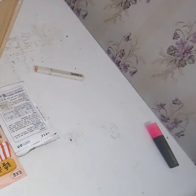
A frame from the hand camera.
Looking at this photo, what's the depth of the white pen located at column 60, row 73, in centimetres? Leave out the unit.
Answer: 62.5
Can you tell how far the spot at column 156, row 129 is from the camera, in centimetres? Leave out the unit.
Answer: 70.2
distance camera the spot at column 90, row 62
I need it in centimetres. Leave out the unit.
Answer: 72.2
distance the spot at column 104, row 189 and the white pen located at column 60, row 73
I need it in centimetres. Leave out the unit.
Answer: 26.9
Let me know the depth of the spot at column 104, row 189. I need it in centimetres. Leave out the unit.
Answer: 52.7
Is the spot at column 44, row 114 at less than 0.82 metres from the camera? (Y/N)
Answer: Y
